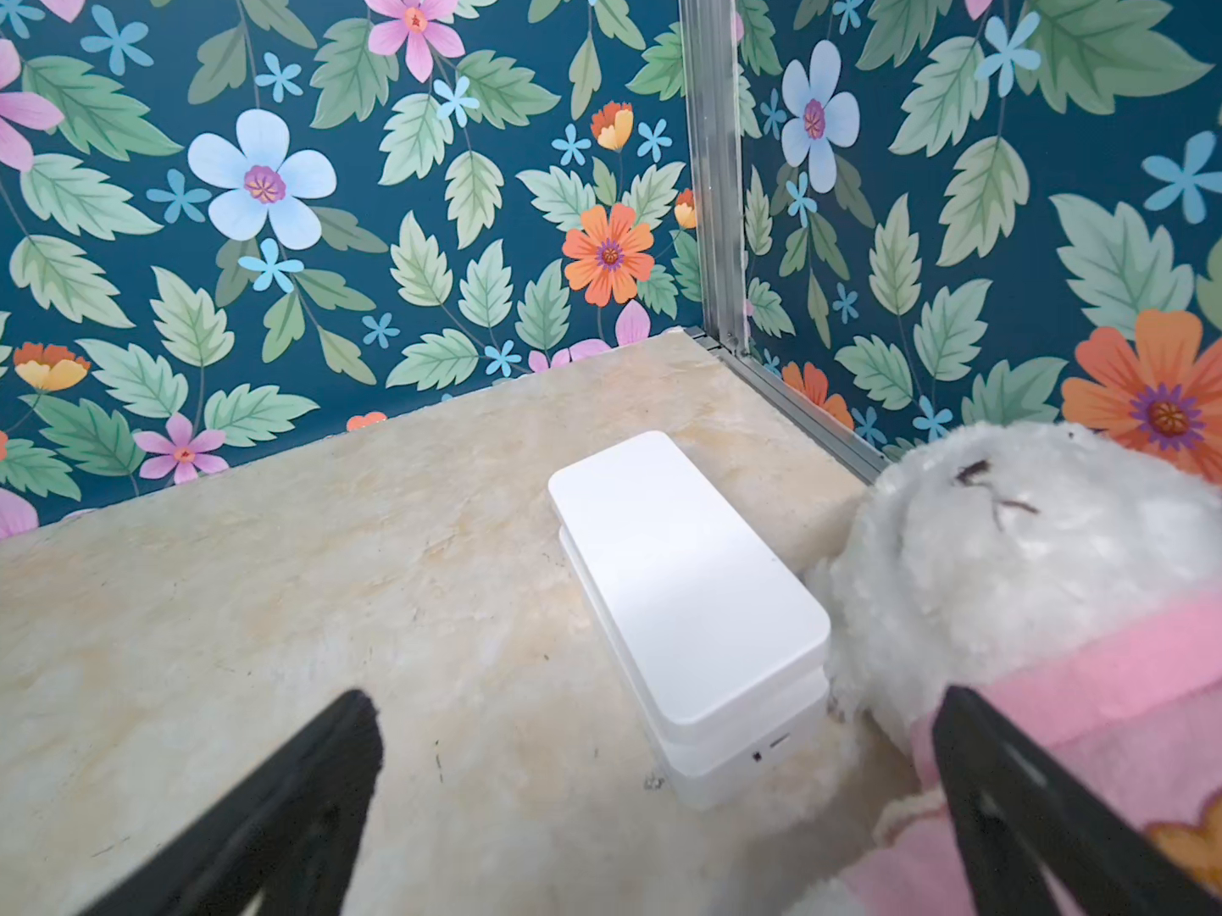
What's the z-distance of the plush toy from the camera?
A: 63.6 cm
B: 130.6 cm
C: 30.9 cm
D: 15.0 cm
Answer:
D
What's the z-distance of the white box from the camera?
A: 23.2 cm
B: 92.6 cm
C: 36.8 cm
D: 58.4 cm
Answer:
A
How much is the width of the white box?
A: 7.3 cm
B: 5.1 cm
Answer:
A
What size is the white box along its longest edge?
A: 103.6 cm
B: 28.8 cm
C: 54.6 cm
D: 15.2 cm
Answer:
D
